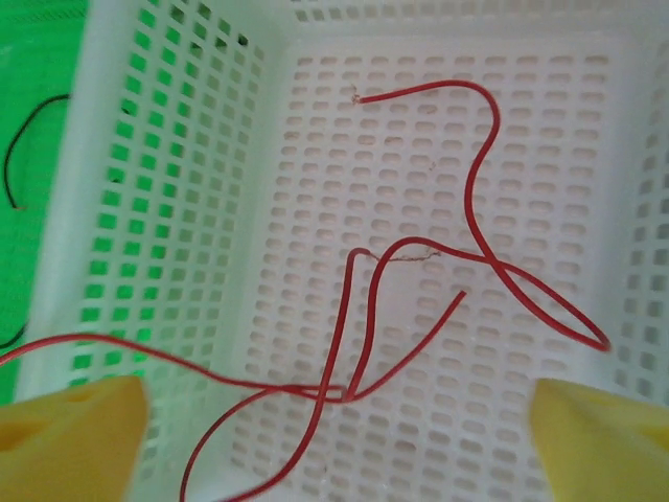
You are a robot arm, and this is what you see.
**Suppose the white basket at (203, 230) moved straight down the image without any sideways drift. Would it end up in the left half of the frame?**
yes

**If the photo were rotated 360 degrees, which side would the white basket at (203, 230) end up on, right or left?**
left

